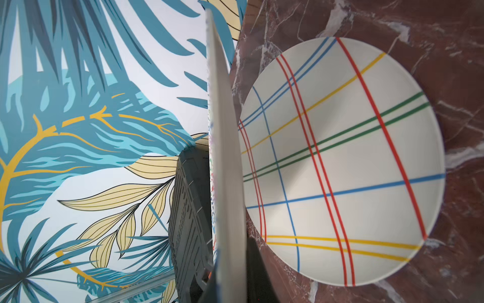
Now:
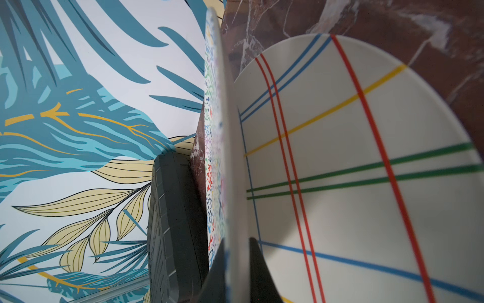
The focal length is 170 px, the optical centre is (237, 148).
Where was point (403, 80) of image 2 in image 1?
[384, 62]
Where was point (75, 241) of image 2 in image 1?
[105, 236]
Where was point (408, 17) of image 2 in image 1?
[385, 24]
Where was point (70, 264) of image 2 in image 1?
[98, 260]
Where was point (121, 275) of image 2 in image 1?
[141, 273]
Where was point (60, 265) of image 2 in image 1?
[89, 260]
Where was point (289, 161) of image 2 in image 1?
[308, 132]
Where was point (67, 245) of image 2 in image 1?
[98, 240]
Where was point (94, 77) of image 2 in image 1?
[134, 83]
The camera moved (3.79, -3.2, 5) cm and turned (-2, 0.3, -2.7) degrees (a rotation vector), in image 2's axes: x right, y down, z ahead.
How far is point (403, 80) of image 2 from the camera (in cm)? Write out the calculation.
Match in image 1: (384, 62)
Lens distortion: small, but non-square pixels can throw off triangulation
Depth: about 8.4 cm
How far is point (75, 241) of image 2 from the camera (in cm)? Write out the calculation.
Match in image 1: (105, 236)
Lens distortion: small, but non-square pixels can throw off triangulation
Depth: about 48.8 cm
